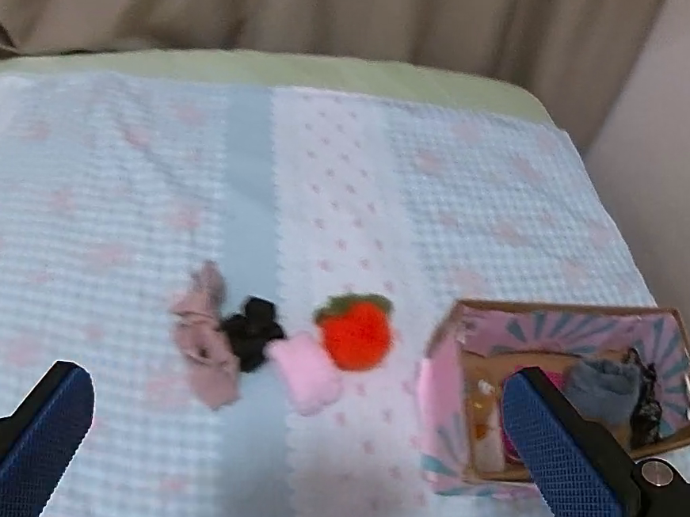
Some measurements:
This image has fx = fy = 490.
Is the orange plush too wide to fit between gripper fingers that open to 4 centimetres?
yep
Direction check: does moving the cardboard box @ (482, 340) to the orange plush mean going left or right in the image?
left
